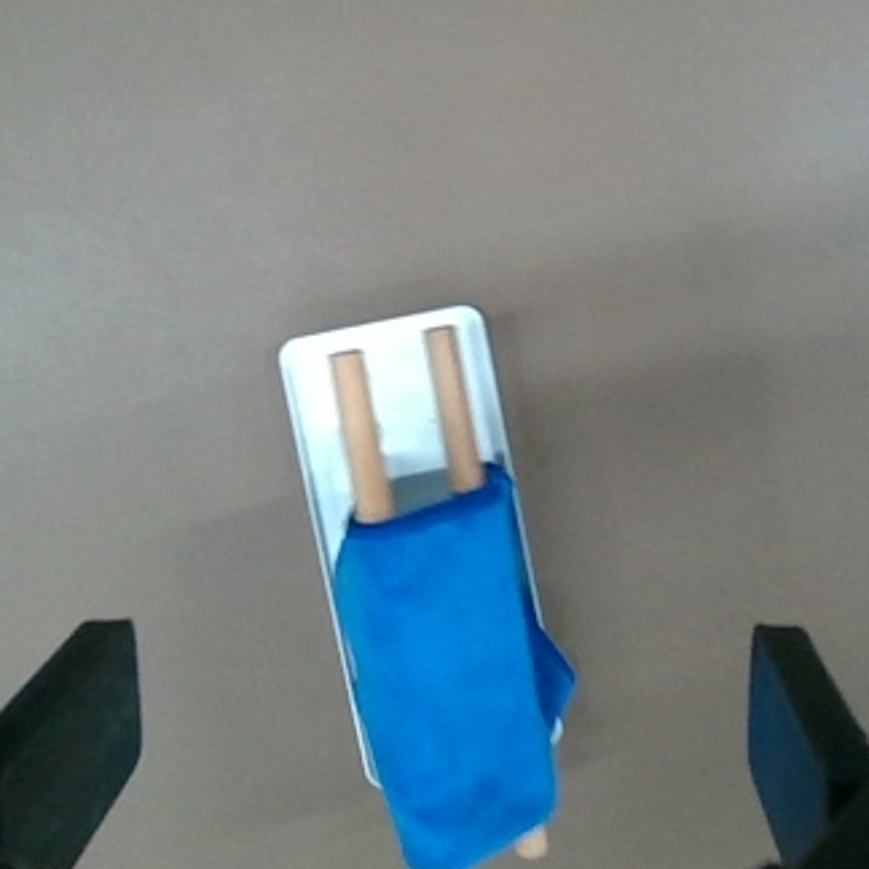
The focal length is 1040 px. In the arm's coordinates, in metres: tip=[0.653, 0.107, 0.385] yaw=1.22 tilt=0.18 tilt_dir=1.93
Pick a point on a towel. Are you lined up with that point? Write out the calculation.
Towel: at (462, 685)
Where the gripper would land: (392, 437)
Error right in the image: about 0.025 m
Error up in the image: about -0.092 m
Image right, in the arm's axes = (cos(yaw), sin(yaw)) = (cos(1.22), sin(1.22)) = (0.344, 0.939)
Image up, in the arm's axes = (-sin(yaw), cos(yaw)) = (-0.939, 0.344)
Move = error right * image right + error up * image up = 0.025 * (0.344, 0.939) + (-0.092) * (-0.939, 0.344) = (0.095, -0.008) m
Goal = tip + move = (0.653, 0.107) + (0.095, -0.008) = (0.748, 0.099) m
Distance to move = sqrt(0.095^2 + (-0.008)^2) = 0.095 m
Lined up (within 0.02 m)? 0.095 >= 0.02, so no
